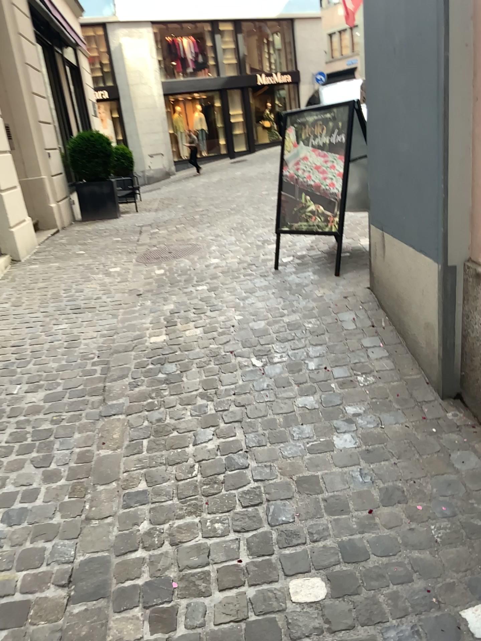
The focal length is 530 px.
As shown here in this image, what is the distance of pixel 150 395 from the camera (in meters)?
2.62

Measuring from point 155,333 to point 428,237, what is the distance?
1736 millimetres

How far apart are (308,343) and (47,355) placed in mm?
1538

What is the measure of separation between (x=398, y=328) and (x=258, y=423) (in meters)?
0.99

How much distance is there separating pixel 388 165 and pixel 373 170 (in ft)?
0.83

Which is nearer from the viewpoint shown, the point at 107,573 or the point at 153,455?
the point at 107,573

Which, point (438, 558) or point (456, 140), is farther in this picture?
point (456, 140)

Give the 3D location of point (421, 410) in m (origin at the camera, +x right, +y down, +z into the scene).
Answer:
(0.76, 0.41, 2.23)

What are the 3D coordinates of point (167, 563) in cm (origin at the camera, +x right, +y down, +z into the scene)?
(-23, 80, 171)

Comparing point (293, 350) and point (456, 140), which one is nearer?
point (456, 140)

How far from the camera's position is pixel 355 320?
2.98 metres

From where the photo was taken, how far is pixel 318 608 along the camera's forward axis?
150 centimetres

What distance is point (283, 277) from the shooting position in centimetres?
375

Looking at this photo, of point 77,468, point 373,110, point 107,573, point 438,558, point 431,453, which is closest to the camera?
point 438,558

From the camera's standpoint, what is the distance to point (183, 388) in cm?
265

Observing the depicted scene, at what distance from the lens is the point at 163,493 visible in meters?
2.00

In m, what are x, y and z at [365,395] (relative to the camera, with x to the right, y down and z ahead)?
(0.56, 0.37, 2.38)

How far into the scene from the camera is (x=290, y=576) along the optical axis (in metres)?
1.60

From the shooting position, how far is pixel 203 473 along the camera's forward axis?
2.07 m

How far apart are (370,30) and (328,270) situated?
62.5 inches

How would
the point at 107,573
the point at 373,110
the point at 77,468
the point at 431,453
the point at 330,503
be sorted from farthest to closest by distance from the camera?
the point at 373,110 → the point at 77,468 → the point at 431,453 → the point at 330,503 → the point at 107,573

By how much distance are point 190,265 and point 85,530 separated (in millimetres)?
2843

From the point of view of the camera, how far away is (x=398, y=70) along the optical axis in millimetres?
2307
